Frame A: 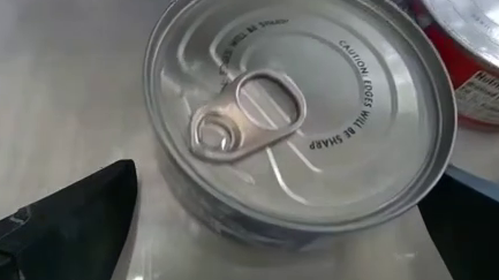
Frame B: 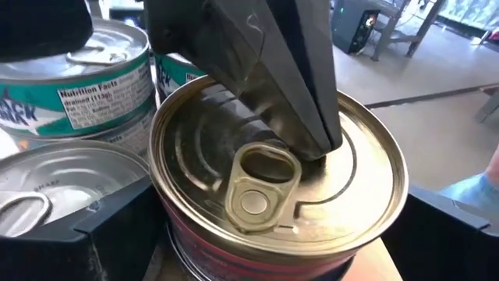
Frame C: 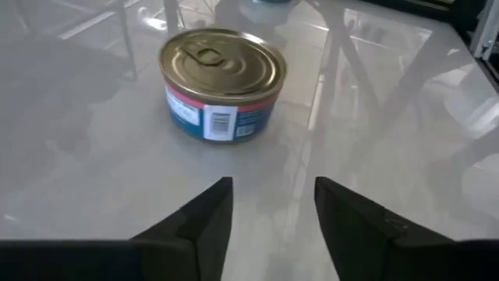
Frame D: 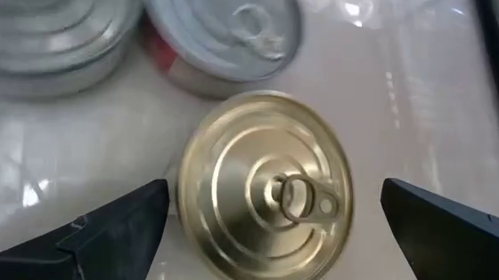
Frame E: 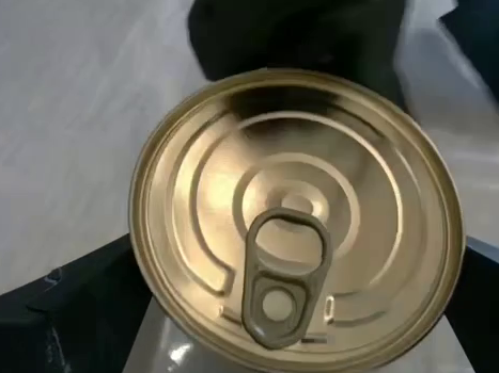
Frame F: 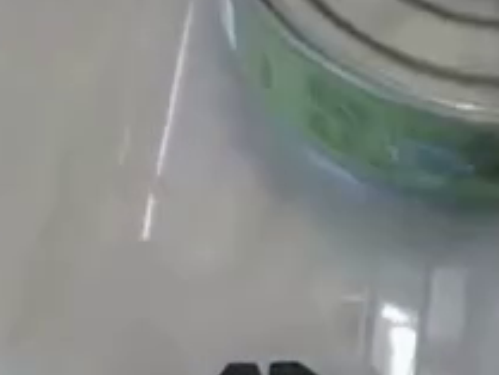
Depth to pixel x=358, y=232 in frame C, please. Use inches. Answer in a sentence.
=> Measured from the camera, pixel x=358, y=232 in frame C is 2.8 inches away.
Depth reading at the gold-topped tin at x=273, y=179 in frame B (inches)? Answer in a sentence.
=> The camera is separated from the gold-topped tin at x=273, y=179 in frame B by 3.2 inches.
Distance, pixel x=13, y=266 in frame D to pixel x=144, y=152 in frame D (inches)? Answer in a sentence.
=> In the real scene, pixel x=13, y=266 in frame D and pixel x=144, y=152 in frame D are separated by 4.1 inches, point to point.
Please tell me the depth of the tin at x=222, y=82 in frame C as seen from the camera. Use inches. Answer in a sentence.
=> The estimated depth of the tin at x=222, y=82 in frame C from the camera is 6.1 inches.
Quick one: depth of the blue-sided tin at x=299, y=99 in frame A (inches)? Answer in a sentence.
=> Measured from the camera, the blue-sided tin at x=299, y=99 in frame A is 3.7 inches away.
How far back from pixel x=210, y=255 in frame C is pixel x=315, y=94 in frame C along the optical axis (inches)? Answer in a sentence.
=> Relative to the camera, pixel x=315, y=94 in frame C is deeper than pixel x=210, y=255 in frame C by 6.7 inches.
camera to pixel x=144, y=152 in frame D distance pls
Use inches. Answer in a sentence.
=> Pixel x=144, y=152 in frame D is at a depth of 5.7 inches.
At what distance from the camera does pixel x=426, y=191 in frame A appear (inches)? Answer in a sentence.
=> The distance between the lens and pixel x=426, y=191 in frame A is 3.4 inches.
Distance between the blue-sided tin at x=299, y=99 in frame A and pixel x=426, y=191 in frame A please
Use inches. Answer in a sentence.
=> The 3D distance between the blue-sided tin at x=299, y=99 in frame A and pixel x=426, y=191 in frame A comes to 1.4 inches.
